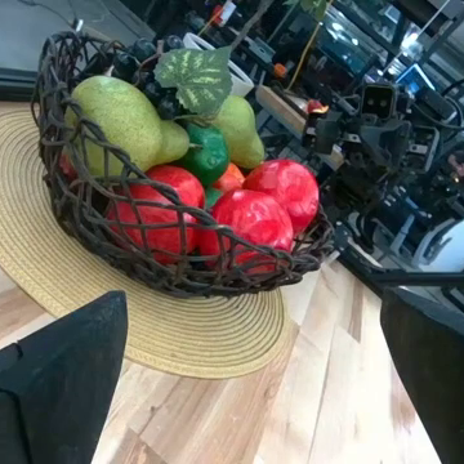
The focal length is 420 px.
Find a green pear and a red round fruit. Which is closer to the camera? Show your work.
Green pear: at (174, 134), depth ≈ 32.1 cm
Red round fruit: at (280, 178), depth ≈ 41.4 cm
Compare the depths: 32.1 < 41.4
Closer: green pear
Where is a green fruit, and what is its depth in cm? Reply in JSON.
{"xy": [114, 102], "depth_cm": 28.5}
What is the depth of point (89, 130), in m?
0.266
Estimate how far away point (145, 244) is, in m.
0.301
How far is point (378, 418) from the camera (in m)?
0.448
